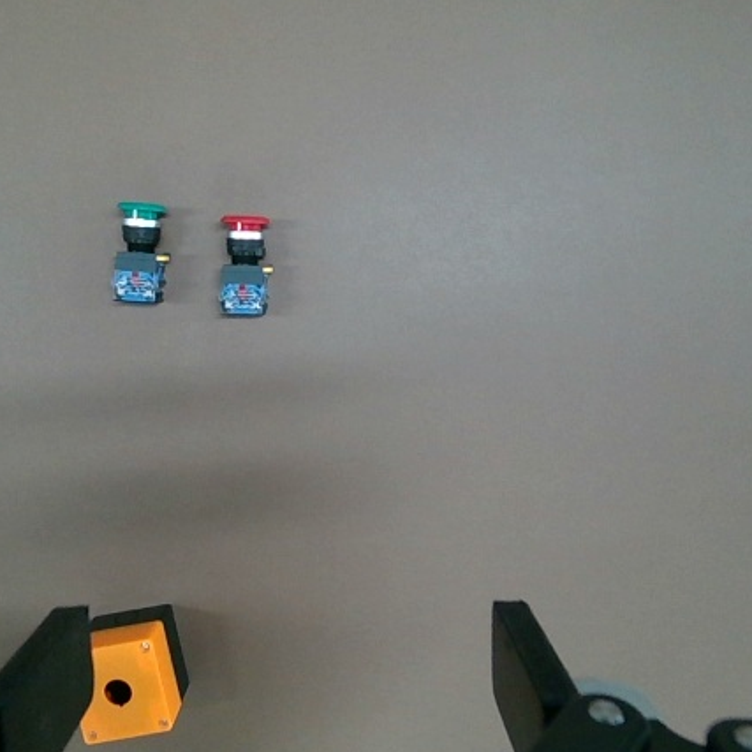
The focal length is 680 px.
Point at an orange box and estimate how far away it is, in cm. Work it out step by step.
Position in the image: (134, 671)
Edge pixels: (119, 614), (139, 737)
Apparent size = √((139 − 119)² + (737 − 614)²) = 125 px
Actual size ≈ 9.8 cm
Distance from the camera = focal length × actual size / apparent size = 680 × 9.8 / 125 = 53.3 cm
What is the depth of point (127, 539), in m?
0.587
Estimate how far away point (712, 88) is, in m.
0.538
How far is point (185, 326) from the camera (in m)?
0.566
